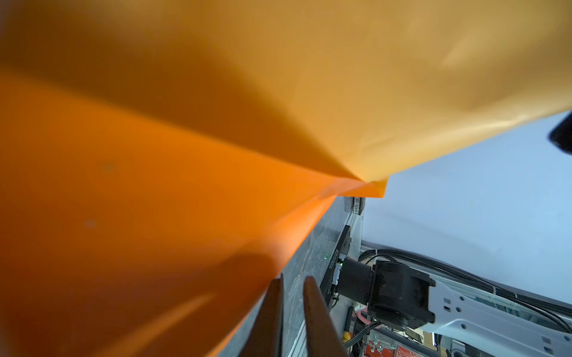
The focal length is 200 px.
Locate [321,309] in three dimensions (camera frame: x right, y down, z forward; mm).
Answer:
(11, 45, 72)

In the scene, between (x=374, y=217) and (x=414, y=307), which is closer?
(x=414, y=307)

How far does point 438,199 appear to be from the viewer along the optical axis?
0.547 metres

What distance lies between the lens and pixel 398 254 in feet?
2.203

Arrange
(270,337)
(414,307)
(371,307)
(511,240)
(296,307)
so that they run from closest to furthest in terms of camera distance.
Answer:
1. (270,337)
2. (296,307)
3. (414,307)
4. (371,307)
5. (511,240)

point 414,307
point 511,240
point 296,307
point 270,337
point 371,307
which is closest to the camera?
point 270,337

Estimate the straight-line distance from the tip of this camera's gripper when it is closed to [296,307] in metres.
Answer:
0.177

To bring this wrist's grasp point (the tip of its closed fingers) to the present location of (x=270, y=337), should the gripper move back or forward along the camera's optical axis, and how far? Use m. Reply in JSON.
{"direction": "back", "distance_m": 0.033}

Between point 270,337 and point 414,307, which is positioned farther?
point 414,307

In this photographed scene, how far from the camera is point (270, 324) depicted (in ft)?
0.217

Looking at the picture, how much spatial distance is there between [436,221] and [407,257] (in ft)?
0.509

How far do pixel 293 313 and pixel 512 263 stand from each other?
652mm

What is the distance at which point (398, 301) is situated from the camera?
0.298 meters

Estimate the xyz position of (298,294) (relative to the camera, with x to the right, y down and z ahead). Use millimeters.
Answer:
(12, 134, 243)

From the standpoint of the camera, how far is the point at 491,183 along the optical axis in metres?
0.472

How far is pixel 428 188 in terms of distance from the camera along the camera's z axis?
0.546 meters

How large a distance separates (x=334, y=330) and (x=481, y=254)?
2.401ft

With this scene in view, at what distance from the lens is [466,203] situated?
0.518 meters

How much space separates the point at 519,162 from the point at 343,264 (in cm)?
43.7

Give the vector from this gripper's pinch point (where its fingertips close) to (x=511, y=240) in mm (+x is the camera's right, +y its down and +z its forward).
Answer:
(560, 103, 412)

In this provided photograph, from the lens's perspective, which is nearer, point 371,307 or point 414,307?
point 414,307

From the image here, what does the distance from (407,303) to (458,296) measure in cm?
7.5

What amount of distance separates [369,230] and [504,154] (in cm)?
39.3

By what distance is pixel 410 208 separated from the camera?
0.596 metres

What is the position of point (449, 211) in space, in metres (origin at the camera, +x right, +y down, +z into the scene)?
(0.435, 0.092, 0.547)

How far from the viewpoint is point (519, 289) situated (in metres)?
0.544
